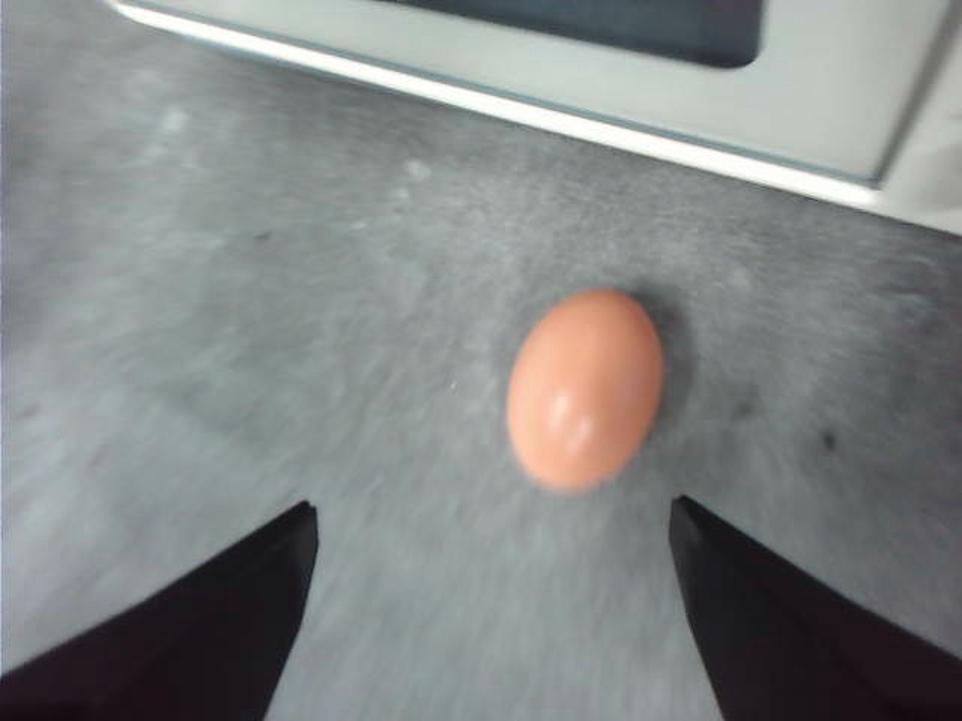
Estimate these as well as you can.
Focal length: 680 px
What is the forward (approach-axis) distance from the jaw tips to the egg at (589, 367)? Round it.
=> Approximately 0.07 m.
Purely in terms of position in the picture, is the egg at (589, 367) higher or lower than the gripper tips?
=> Higher.
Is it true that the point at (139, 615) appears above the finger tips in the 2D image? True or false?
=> False.
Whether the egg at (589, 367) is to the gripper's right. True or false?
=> true
